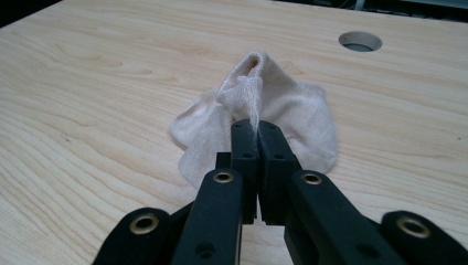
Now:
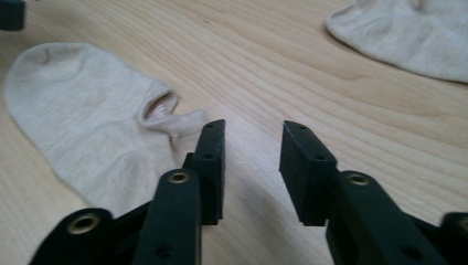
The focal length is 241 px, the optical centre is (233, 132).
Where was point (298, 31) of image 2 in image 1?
[149, 137]
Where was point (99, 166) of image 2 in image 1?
out of view
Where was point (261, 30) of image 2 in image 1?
[116, 141]
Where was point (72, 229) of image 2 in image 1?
on the gripper
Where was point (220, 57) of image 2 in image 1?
[70, 182]
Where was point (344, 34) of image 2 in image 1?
[183, 138]
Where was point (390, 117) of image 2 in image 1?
hidden
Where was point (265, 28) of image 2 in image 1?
[120, 138]
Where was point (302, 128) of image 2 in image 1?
on the gripper
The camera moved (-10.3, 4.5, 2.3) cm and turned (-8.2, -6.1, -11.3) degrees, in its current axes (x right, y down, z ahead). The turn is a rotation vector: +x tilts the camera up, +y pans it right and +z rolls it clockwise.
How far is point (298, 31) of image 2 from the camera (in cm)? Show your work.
Match in image 1: (149, 137)
Lens distortion: small
With the camera's turn undone = (149, 137) rotated by (8.2, 6.1, 11.3) degrees = (180, 89)
Shift in x = 180 - 298 = -118 px
Pixels from centre = 180 - 233 = -53 px
Depth = (focal length · move right - pixels from centre · move ahead) / shift = (241 · (-10.3) - (-53) · 2.3) / (-118) = (-2482.3 - (-121.9)) / (-118) = -2360.4 / (-118) = 20.0 cm
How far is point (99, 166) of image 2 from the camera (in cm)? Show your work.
Match in image 1: out of view, so can't triangulate
Estimated depth ≈ 13.6 cm
